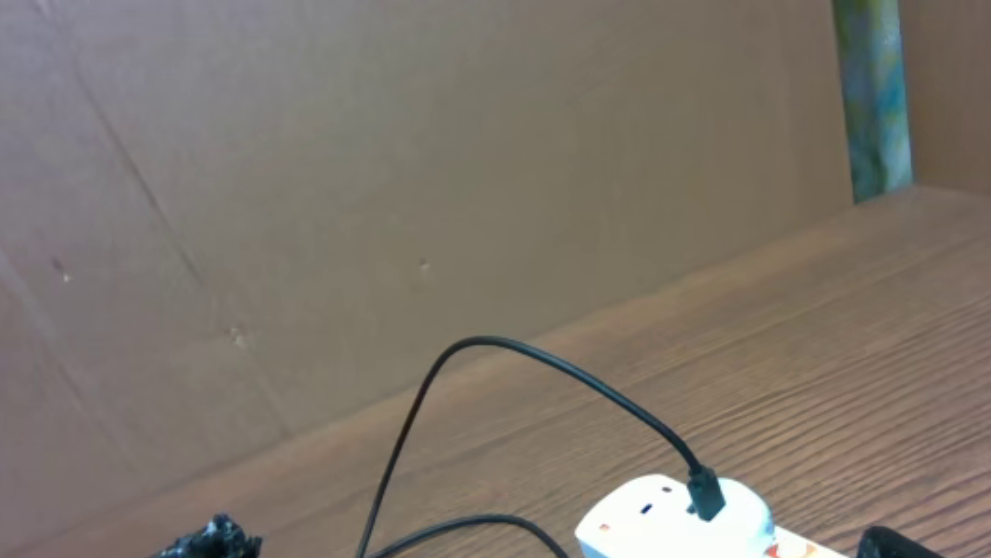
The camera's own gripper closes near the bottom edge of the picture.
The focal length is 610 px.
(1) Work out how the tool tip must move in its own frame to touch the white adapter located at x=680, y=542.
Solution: right by 5 centimetres; down by 12 centimetres; forward by 13 centimetres
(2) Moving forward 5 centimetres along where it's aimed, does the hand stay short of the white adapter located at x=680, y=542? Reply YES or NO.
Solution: YES
